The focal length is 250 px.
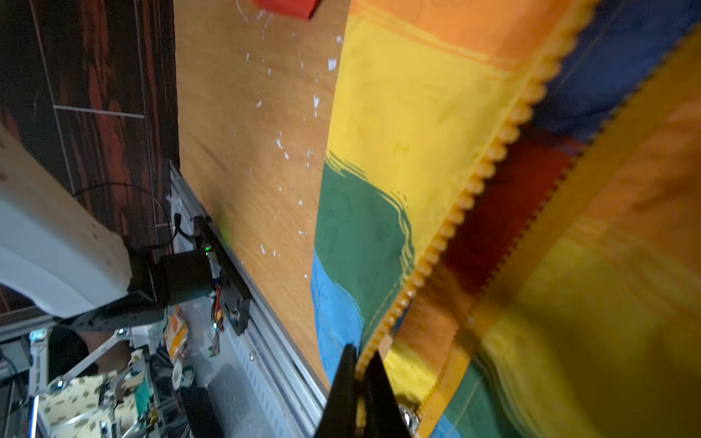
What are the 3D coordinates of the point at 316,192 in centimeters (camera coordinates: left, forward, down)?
(3.0, 18.5, -1.7)

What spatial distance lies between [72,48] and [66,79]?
4.7 centimetres

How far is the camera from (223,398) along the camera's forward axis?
42.7 cm

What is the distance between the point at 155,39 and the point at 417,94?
0.575m

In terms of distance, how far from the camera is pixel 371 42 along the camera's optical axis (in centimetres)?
11.3

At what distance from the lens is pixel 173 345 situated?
0.571 metres

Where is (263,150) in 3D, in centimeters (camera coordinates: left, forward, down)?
(9.2, 23.8, -6.0)

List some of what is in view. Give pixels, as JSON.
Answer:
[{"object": "yellow zipper", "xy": [489, 167]}]

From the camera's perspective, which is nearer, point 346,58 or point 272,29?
point 346,58

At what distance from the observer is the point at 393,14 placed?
102 millimetres

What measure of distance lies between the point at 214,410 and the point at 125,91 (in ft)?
1.938

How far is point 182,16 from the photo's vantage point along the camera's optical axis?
35.7 centimetres

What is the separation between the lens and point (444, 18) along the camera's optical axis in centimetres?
8.4

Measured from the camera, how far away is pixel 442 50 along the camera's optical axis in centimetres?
8.6

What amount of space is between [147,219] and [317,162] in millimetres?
576

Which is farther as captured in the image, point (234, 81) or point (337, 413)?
point (234, 81)

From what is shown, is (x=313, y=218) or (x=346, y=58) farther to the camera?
(x=313, y=218)

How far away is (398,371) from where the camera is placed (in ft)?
0.459
